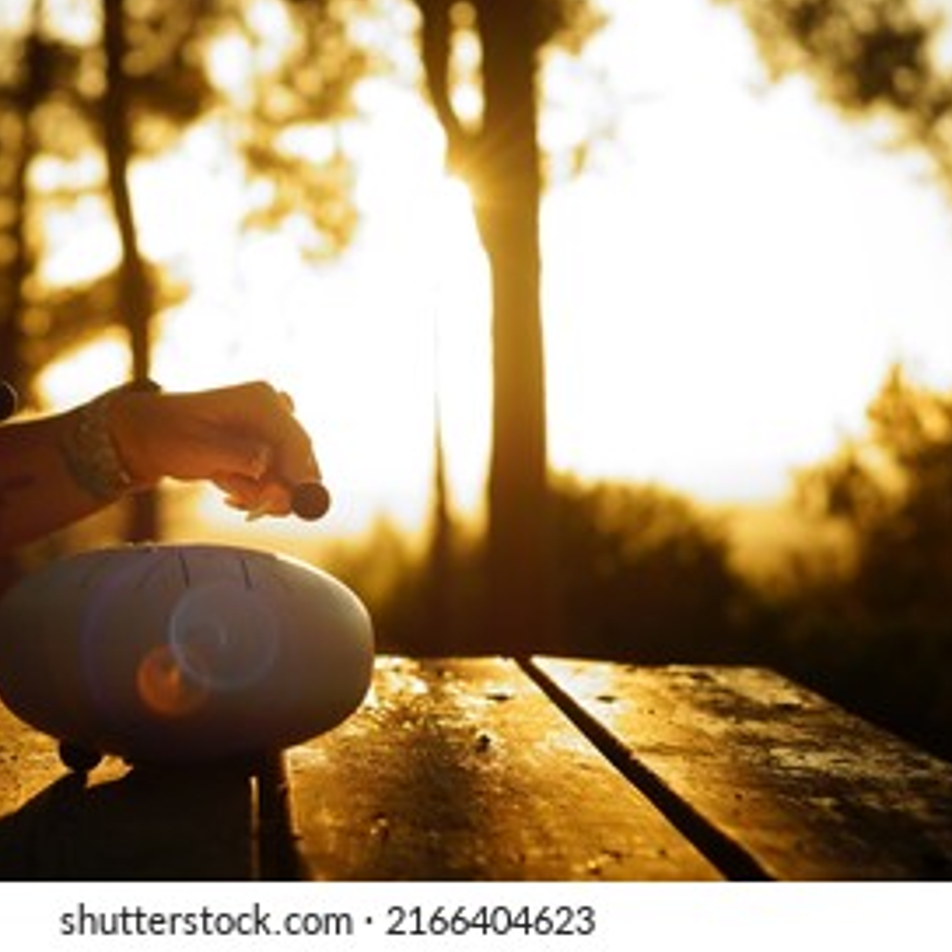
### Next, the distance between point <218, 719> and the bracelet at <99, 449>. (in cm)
approx 37.7 cm

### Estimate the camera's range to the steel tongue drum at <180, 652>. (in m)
Around 1.247 m.

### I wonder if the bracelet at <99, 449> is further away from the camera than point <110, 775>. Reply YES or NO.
YES

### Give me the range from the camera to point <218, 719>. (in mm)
Roughly 1254 mm.

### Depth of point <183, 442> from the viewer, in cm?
153.5 cm from the camera.

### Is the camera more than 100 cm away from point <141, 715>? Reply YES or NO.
YES

